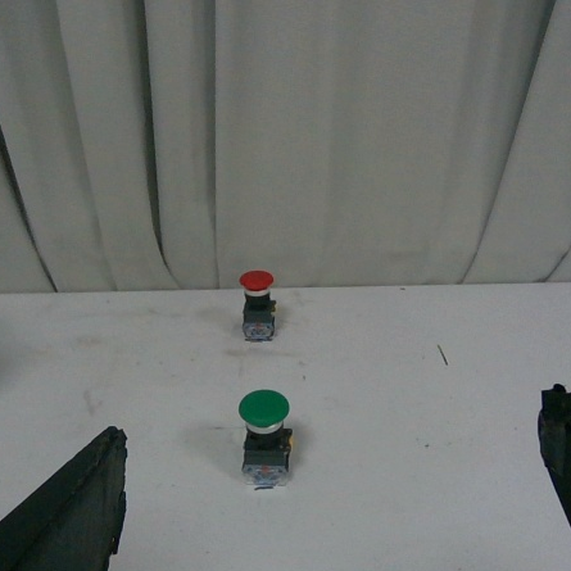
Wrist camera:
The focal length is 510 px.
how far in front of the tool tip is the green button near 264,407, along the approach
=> 8.9 in ahead.
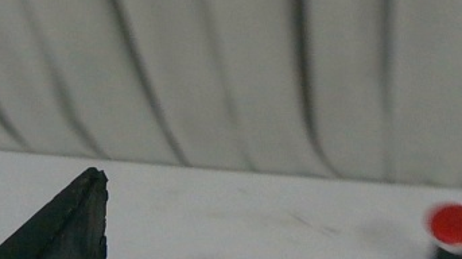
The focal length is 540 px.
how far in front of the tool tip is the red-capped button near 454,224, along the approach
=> 7.3 in ahead.
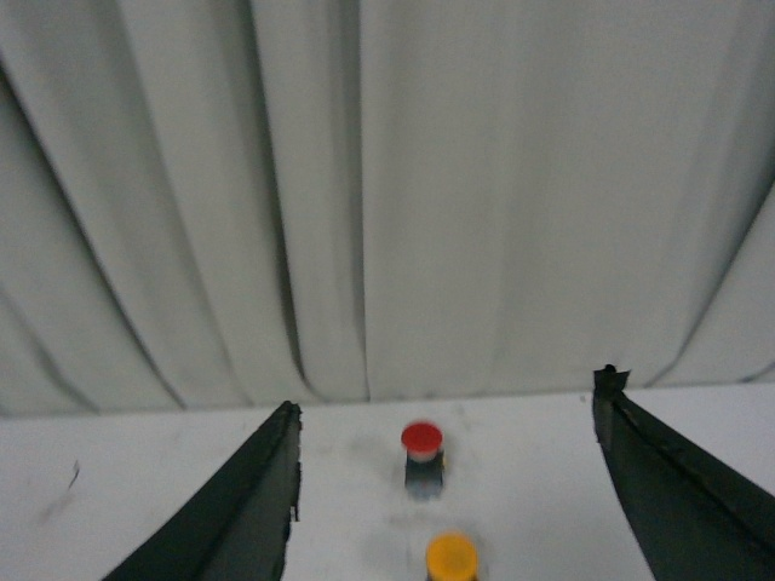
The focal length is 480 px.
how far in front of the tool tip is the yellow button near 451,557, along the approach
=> 5.4 in ahead.
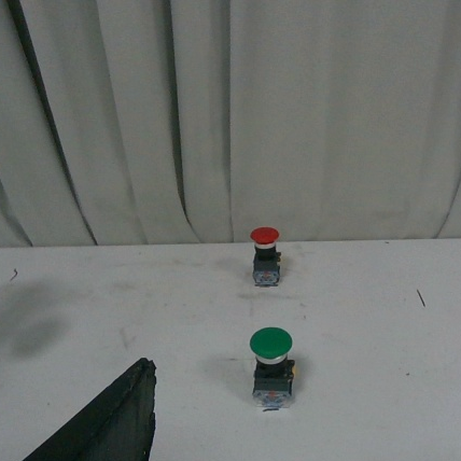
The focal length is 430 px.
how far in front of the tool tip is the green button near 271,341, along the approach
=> 8.9 in ahead.
